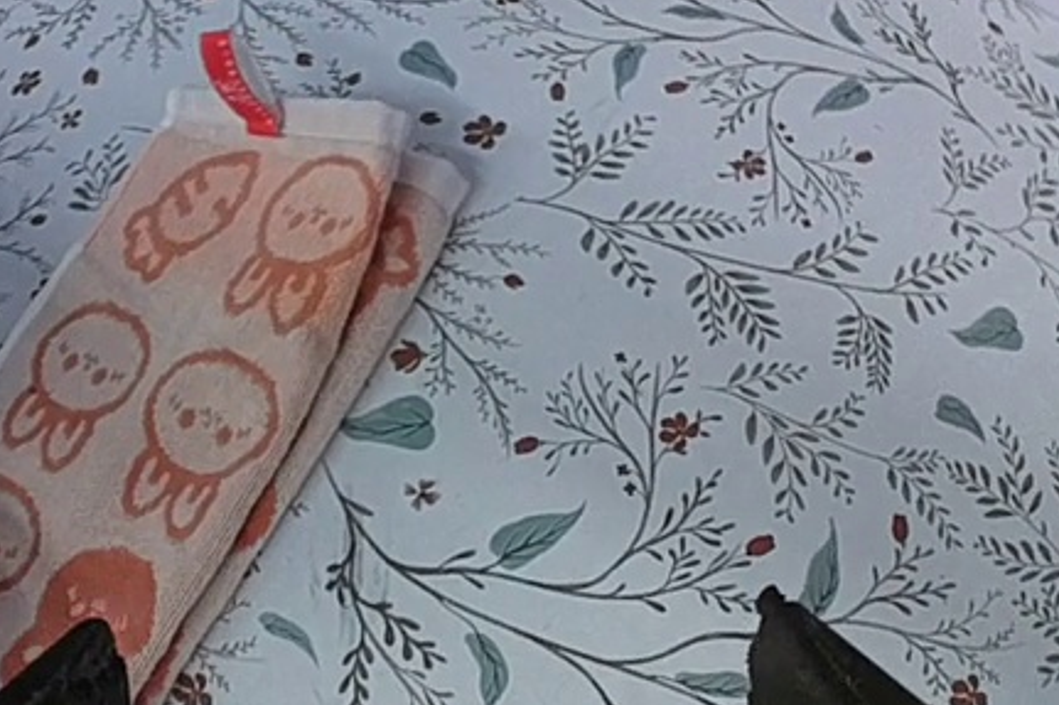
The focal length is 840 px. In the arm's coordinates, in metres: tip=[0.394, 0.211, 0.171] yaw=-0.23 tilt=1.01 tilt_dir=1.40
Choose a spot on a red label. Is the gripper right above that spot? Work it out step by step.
Red label: at (237, 79)
Spot straight below the gripper: (491, 689)
Gap right in the image ≈ -0.081 m
Gap up in the image ≈ 0.207 m
Image right, in the arm's axes = (cos(yaw), sin(yaw)) = (cos(-0.23), sin(-0.23)) = (0.974, -0.228)
Image up, in the arm's axes = (-sin(yaw), cos(yaw)) = (0.228, 0.974)
Move = gap right * image right + gap up * image up = -0.081 * (0.974, -0.228) + 0.207 * (0.228, 0.974) = (-0.032, 0.220) m
Goal = tip + move = (0.394, 0.211) + (-0.032, 0.220) = (0.362, 0.431) m
Distance to move = sqrt((-0.032)^2 + 0.220^2) = 0.222 m
Lined up (within 0.02 m)? 0.222 >= 0.02, so no
